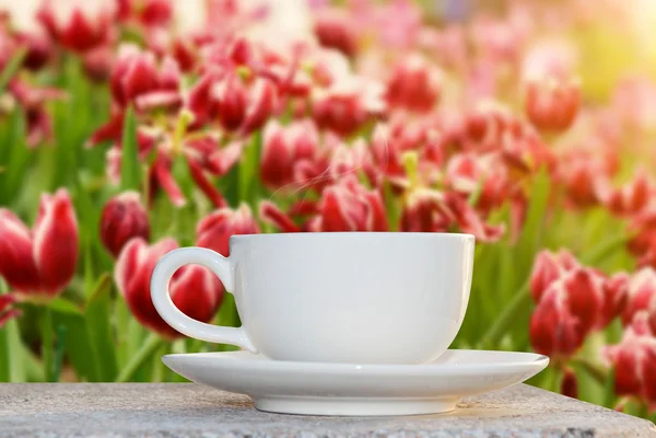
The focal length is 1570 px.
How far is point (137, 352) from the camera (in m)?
0.858
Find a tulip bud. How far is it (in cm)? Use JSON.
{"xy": [180, 287], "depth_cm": 77.4}
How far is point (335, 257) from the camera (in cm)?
59.9
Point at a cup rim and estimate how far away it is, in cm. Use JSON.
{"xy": [356, 233], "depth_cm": 59.9}
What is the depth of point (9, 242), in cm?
78.4
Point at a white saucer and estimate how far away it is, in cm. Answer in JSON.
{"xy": [359, 382], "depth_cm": 56.8}
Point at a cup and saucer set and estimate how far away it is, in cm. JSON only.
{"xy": [341, 324], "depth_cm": 60.1}
